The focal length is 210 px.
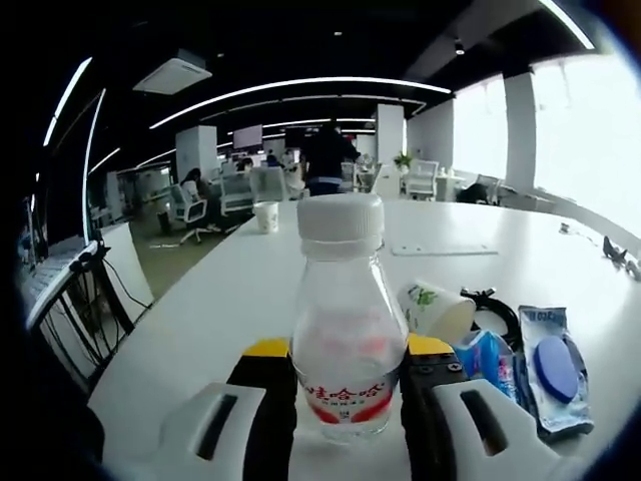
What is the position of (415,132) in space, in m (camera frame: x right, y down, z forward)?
(2.146, -3.323, 5.280)

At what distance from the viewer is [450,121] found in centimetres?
353.6

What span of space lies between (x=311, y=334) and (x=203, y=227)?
326.7cm

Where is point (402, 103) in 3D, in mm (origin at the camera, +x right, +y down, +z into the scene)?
(1641, -3872, 4623)

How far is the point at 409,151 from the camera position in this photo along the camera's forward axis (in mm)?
5682

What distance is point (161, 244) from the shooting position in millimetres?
2511

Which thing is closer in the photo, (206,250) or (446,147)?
(206,250)

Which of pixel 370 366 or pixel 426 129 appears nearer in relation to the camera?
pixel 370 366

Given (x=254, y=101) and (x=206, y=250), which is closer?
(x=206, y=250)

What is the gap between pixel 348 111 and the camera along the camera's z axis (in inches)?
198.25

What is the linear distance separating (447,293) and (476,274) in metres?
0.211

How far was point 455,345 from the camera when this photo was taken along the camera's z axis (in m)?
0.191

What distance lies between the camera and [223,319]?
0.255 meters

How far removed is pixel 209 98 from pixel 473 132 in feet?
17.646

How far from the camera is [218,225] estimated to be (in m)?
2.642

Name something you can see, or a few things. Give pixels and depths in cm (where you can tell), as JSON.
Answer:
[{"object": "paper cup", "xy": [438, 311], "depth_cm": 18.2}, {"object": "white table", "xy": [230, 291], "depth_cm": 31.8}, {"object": "clear plastic bottle", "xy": [348, 326]}, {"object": "blue disc", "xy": [555, 366]}, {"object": "black cable", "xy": [498, 310]}, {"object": "small blue packet", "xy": [491, 363], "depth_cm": 13.7}]

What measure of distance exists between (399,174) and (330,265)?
3.186 meters

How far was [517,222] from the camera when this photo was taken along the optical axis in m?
0.688
